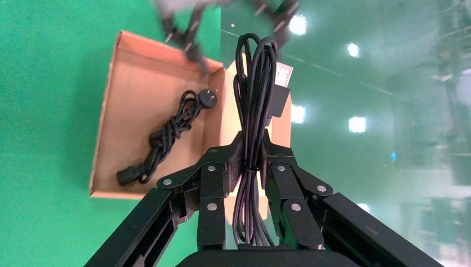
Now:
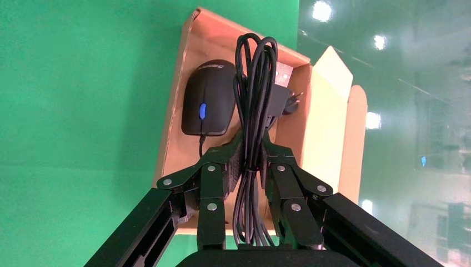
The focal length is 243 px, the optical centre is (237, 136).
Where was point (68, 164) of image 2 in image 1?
[21, 151]
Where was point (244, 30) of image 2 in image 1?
[162, 45]
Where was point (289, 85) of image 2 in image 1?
[211, 85]
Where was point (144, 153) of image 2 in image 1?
[86, 141]
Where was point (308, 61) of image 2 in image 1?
[221, 65]
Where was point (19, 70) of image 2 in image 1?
out of view
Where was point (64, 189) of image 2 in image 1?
[17, 170]
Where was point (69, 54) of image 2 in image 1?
[20, 69]
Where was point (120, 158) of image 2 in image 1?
[65, 146]
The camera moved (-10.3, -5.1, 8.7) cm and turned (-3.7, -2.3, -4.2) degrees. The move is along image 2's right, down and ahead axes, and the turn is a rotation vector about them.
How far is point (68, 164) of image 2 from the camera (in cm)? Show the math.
Same point in image 1: (21, 151)
Lens distortion: small
Without the rotation = (21, 151) rotated by (3.7, 2.3, 4.2) degrees = (38, 120)
Parallax in y = 120 − 164 = -44 px
Pixels from centre = 120 − 136 = -16 px
Depth = (focal length × move down − pixels from centre × move ahead) ÷ parallax = (243 × (-5.1) − (-16) × 8.7) ÷ (-44) = (-1239.3 − (-139.2)) ÷ (-44) = -1100.1 ÷ (-44) = 25.0 cm
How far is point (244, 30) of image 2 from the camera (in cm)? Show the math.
Same point in image 1: (162, 45)
Lens distortion: small
Without the rotation = (162, 45) rotated by (3.7, 2.3, 4.2) degrees = (178, 23)
Parallax in x = 178 − 244 = -66 px
Pixels from centre = 178 − 237 = -59 px
Depth = (focal length × move right − pixels from centre × move ahead) ÷ parallax = (243 × (-10.3) − (-59) × 8.7) ÷ (-66) = (-2502.9 − (-513.3)) ÷ (-66) = -1989.6 ÷ (-66) = 30.1 cm
